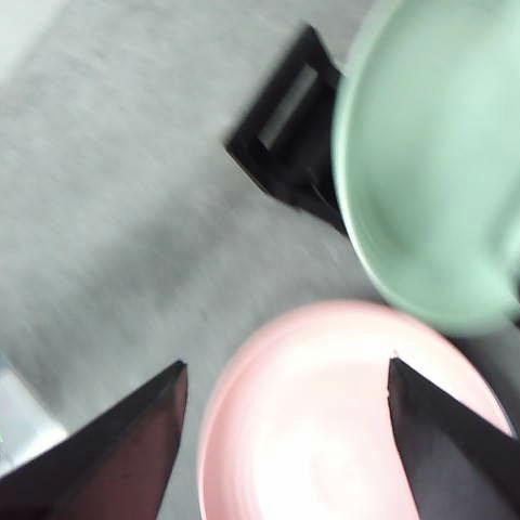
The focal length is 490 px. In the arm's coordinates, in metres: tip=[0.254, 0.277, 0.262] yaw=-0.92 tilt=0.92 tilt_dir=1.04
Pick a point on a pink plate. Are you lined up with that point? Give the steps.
Pink plate: pixel (296, 443)
Where the gripper would land, going straight down: (444, 452)
Error right in the picture ≈ -0.100 m
Error up in the picture ≈ 0.007 m
Picture right, in the arm's axes = (cos(yaw), sin(yaw)) = (cos(-0.92), sin(-0.92)) = (0.606, -0.796)
Picture up, in the arm's axes = (-sin(yaw), cos(yaw)) = (0.796, 0.606)
Move = error right × picture right + error up × picture up = -0.100 × (0.606, -0.796) + 0.007 × (0.796, 0.606) = (-0.055, 0.084) m
Target = tip + move = (0.254, 0.277) + (-0.055, 0.084) = (0.199, 0.361) m
Distance to move = √((-0.055)² + 0.084²) = 0.100 m
Lined up (within 0.02 m)? 0.100 ≥ 0.02, so no
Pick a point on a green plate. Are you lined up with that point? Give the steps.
Green plate: pixel (475, 111)
Where the gripper would land, going straight down: (444, 452)
Error right in the picture ≈ 0.056 m
Error up in the picture ≈ 0.180 m
Picture right, in the arm's axes = (cos(yaw), sin(yaw)) = (cos(-0.92), sin(-0.92)) = (0.606, -0.796)
Picture up, in the arm's axes = (-sin(yaw), cos(yaw)) = (0.796, 0.606)
Move = error right × picture right + error up × picture up = 0.056 × (0.606, -0.796) + 0.180 × (0.796, 0.606) = (0.177, 0.065) m
Target = tip + move = (0.254, 0.277) + (0.177, 0.065) = (0.431, 0.342) m
Distance to move = √(0.177² + 0.065²) = 0.189 m
Lined up (within 0.02 m)? 0.189 ≥ 0.02, so no
